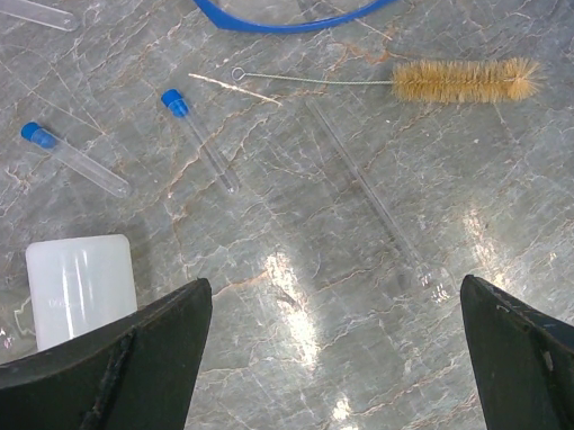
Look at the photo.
Reading the camera's view from left to right, is the gripper reached before the white bottle at (80,277)?
No.
Which side of centre would the white bottle at (80,277) appear on in a copy of this photo wrongly mirrored left-to-right twice, right or left?
Left.
